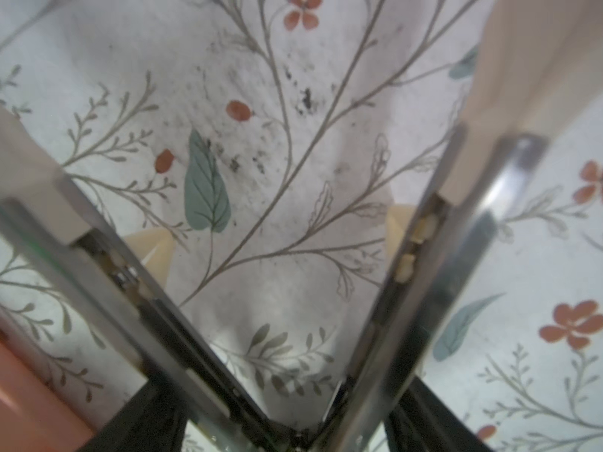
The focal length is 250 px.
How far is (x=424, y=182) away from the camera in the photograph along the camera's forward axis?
84mm

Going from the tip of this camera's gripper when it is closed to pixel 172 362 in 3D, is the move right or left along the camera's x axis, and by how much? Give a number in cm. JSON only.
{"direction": "left", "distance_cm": 2.7}

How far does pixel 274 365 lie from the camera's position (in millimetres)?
102

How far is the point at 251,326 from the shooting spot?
0.322ft

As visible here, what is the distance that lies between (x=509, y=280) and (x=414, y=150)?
0.177ft

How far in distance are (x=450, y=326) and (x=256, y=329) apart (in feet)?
0.234

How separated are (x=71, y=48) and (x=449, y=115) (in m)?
0.121

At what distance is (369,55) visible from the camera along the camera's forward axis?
2.98 inches

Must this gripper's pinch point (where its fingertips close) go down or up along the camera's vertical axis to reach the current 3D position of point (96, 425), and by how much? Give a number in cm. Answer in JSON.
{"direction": "down", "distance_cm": 3.7}

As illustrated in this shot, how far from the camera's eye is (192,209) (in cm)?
8.8

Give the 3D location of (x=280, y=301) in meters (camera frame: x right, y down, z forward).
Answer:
(-0.008, 0.026, 0.095)

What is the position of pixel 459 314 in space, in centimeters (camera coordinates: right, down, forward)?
(5.6, 2.9, 9.5)

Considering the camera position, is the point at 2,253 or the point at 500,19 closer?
the point at 500,19

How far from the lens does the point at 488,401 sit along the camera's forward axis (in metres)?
0.103

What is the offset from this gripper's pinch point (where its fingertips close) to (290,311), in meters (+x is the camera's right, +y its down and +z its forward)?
(0.003, -0.018, 0.001)

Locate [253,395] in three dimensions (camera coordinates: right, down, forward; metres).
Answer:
(-0.021, 0.066, 0.106)

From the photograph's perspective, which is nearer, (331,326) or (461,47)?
(461,47)

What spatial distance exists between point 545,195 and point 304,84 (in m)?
0.082

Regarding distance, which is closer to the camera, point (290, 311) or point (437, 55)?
point (437, 55)

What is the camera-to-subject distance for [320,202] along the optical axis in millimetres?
86

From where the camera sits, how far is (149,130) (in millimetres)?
82

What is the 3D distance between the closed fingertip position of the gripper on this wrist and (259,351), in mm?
11

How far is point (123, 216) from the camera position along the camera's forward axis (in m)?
0.089

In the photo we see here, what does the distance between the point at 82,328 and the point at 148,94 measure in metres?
0.093
